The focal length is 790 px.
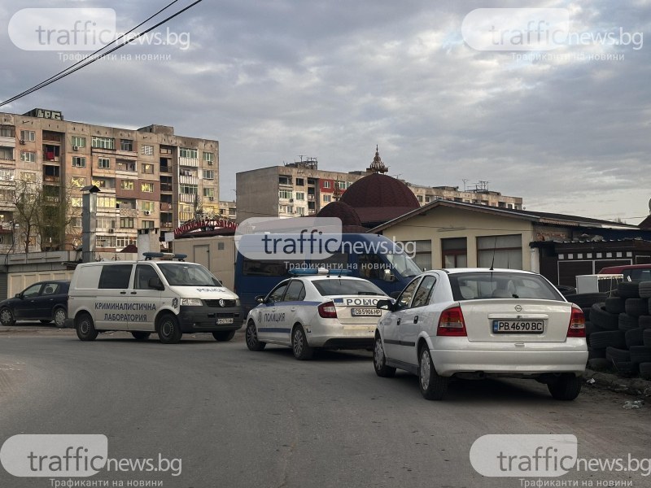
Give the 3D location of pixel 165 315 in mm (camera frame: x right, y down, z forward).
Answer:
(-3881, 1728, 19203)

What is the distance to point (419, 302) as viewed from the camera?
1036 cm

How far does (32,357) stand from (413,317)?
9.33 metres

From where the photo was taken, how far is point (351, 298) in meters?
14.4

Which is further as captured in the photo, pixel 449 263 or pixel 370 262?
pixel 449 263

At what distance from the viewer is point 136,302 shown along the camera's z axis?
19.5 meters

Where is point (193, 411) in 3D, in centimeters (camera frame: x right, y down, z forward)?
(-147, 186, 880)

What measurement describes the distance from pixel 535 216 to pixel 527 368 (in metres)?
24.9

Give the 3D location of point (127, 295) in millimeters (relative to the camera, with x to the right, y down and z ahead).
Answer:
(-4939, 1288, 19719)

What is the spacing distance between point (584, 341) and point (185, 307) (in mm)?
11402

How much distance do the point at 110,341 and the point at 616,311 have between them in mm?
13940

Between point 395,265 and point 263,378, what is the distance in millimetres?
9968

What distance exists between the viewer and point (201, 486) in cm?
560

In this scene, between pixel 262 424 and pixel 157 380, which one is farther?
pixel 157 380

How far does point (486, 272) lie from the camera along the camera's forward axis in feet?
32.2

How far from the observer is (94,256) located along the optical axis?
33.5m

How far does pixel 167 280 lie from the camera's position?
1922 centimetres

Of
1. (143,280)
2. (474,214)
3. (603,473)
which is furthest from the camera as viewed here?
(474,214)

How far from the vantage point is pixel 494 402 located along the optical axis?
31.0 feet

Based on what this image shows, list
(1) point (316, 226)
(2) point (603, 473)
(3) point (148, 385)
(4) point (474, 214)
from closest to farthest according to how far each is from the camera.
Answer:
(2) point (603, 473) < (3) point (148, 385) < (1) point (316, 226) < (4) point (474, 214)

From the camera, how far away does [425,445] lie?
273 inches

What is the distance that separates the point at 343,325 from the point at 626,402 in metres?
5.69

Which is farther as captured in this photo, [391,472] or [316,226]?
[316,226]
